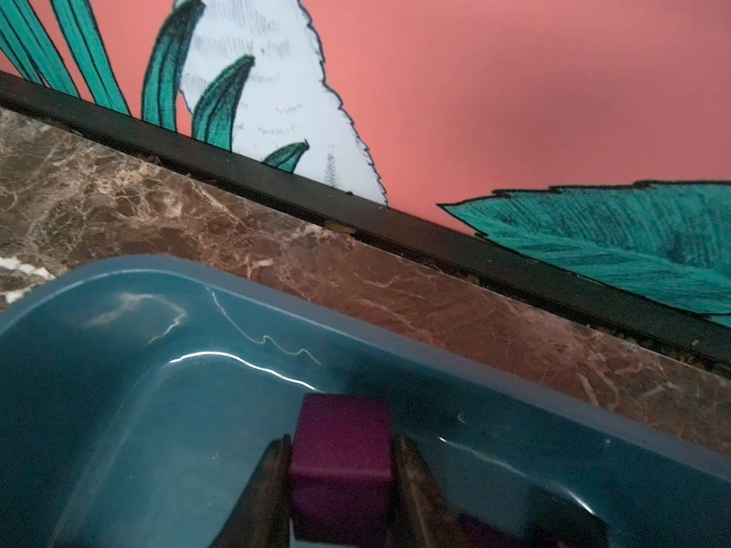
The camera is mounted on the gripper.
**State whether the storage bin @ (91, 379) appears left or right of the gripper.**
Left

**Along the approach direction, how far must the gripper still advance to reach the storage bin?**
About 25 millimetres

**Is the purple cube less than 40 millimetres from where the fingers end?**
Yes

